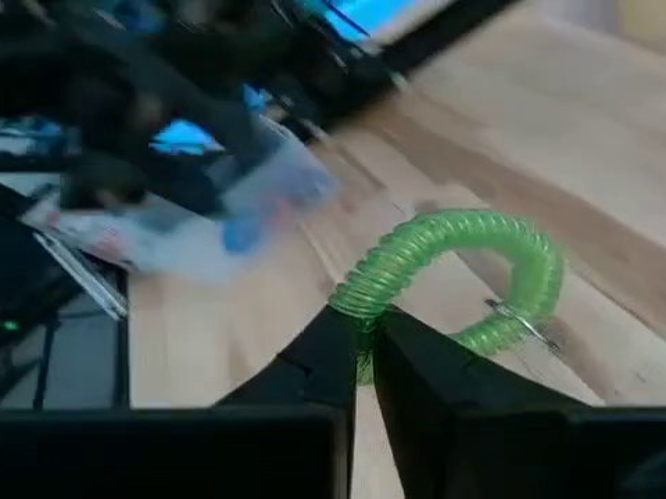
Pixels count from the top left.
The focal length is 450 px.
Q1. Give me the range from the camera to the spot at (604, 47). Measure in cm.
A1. 35.4 centimeters

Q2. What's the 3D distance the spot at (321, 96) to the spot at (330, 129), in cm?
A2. 4.1 centimeters

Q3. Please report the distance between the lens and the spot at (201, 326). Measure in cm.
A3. 45.3 centimeters

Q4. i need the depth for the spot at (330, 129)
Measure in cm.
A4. 51.4 centimeters

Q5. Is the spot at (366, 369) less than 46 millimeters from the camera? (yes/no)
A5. no

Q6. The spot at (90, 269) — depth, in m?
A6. 0.542 meters

